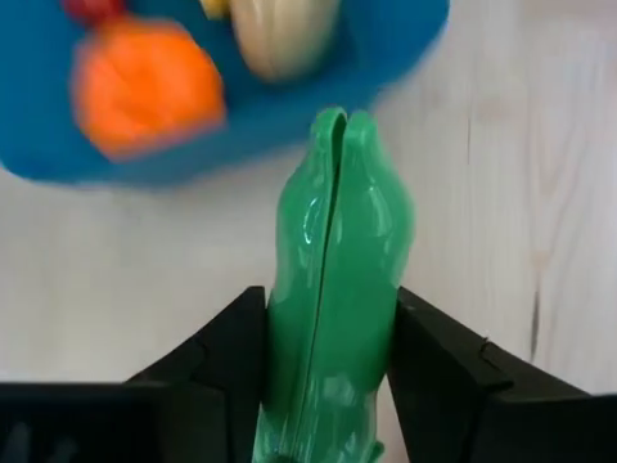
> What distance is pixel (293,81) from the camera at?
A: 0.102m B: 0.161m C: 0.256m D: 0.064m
B
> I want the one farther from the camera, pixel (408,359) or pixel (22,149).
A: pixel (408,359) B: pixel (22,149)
B
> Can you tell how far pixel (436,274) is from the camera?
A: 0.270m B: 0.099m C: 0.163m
C
